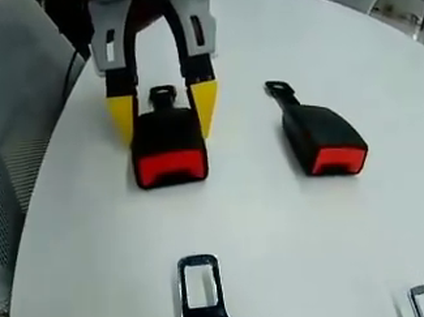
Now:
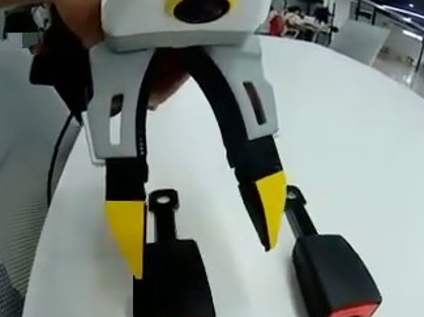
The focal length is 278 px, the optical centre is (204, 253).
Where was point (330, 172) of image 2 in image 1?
[319, 78]
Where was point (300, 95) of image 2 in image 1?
[292, 28]
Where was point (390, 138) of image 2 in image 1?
[380, 63]
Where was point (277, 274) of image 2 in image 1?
[270, 138]
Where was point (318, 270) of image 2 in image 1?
[307, 125]
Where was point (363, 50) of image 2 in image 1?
[359, 0]
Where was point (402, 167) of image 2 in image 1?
[391, 83]
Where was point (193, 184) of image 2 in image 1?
hidden
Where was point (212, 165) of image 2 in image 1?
hidden
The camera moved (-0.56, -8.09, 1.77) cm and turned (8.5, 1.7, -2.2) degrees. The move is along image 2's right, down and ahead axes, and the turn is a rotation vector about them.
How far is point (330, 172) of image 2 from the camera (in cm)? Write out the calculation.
Same point in image 1: (319, 78)
Lens distortion: too large to triangulate
Depth by eye ≈ 31.2 cm
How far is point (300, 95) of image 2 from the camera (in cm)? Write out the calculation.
Same point in image 1: (292, 28)
Lens distortion: too large to triangulate
Depth by eye ≈ 46.6 cm
